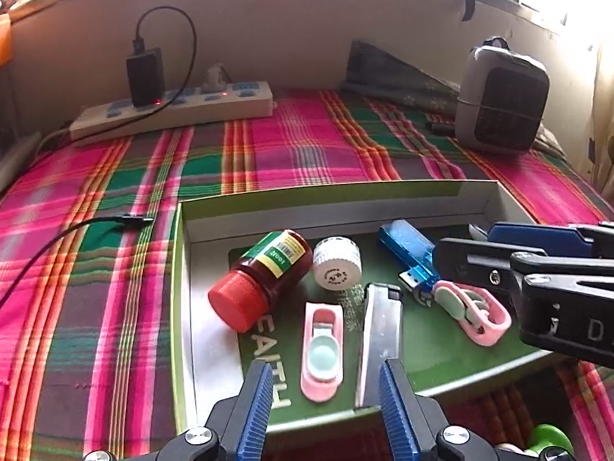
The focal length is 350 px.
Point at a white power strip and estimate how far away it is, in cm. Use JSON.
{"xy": [178, 114], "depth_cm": 34.1}
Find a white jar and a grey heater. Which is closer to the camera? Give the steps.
White jar: pixel (337, 263), depth ≈ 18.8 cm
Grey heater: pixel (501, 100), depth ≈ 31.6 cm
Comparison: 18.8 < 31.6
Answer: white jar
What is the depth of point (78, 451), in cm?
12.4
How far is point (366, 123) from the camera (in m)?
0.386
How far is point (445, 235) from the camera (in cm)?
24.8
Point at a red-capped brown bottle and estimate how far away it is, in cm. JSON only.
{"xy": [262, 277], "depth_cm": 16.9}
